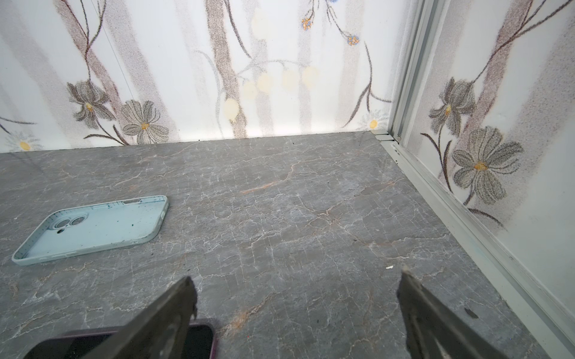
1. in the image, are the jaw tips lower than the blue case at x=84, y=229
yes
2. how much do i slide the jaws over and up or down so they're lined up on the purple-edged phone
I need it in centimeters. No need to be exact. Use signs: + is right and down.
[-18, +11]
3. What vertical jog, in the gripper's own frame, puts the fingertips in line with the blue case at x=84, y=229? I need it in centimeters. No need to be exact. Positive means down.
+9
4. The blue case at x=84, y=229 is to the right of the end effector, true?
no
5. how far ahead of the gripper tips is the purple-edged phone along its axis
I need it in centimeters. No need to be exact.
3
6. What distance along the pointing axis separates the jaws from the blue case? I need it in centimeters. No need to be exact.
15
